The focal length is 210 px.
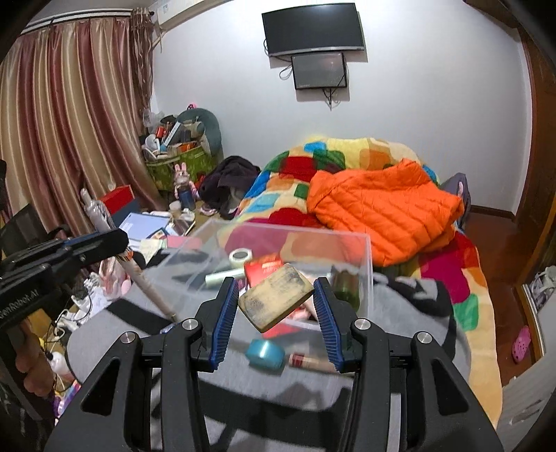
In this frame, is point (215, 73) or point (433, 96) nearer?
point (433, 96)

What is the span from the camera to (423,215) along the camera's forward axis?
1.405 ft

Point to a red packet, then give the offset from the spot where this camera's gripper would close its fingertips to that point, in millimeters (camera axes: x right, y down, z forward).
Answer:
(264,269), offset (-14, 15, 157)

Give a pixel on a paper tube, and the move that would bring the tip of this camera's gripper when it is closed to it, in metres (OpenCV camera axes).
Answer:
(312, 361), offset (0.039, 0.097, 0.059)

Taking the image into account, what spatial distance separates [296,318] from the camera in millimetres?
214

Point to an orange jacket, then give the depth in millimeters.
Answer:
[382,205], 505 millimeters

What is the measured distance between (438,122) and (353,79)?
75.5 centimetres

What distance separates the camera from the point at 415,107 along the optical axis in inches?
45.97

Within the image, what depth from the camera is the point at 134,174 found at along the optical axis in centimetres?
156.2

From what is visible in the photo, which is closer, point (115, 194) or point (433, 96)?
point (115, 194)

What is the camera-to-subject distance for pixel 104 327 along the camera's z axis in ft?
0.763

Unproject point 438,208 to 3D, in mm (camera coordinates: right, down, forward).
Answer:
(408, -57, 414)

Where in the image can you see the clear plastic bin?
(365, 257)

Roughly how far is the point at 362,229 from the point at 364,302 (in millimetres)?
329

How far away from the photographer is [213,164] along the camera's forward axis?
1857mm

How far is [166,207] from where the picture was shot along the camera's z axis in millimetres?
1919

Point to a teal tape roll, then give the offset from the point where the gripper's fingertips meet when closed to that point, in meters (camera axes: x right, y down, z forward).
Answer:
(264, 354), offset (-0.009, 0.083, 0.055)

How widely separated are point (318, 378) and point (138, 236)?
2.952 ft

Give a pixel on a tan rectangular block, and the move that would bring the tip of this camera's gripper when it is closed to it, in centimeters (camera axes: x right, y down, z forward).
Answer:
(276,300), offset (0.0, 0.2, -1.5)

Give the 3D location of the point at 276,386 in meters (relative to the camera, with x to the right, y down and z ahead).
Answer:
(0.003, 0.159, 0.179)

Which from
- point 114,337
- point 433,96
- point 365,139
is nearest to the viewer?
point 114,337

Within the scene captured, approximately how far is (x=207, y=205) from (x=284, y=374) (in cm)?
107.0

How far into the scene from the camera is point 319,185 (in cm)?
70.3
